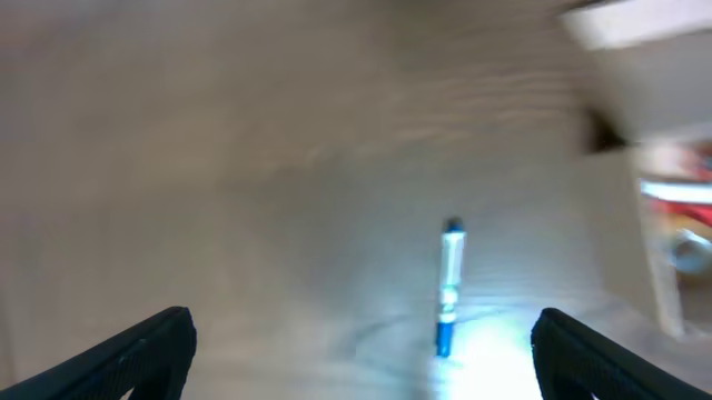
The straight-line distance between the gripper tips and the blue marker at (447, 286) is 12.1 in.
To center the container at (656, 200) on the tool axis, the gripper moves 11.0 in right and 2.9 in down.
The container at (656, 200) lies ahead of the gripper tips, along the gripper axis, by 9.1 in.
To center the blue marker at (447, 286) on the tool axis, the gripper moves 3.7 in right and 6.9 in down.
